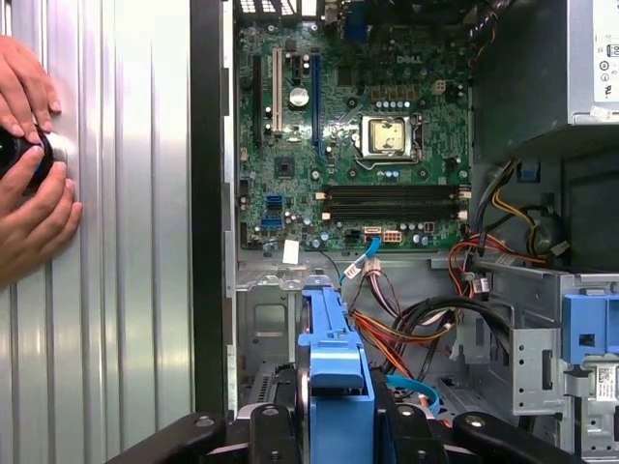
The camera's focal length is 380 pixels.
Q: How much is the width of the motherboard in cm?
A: 24.4 centimeters.
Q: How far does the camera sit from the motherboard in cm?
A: 40.6 centimeters.
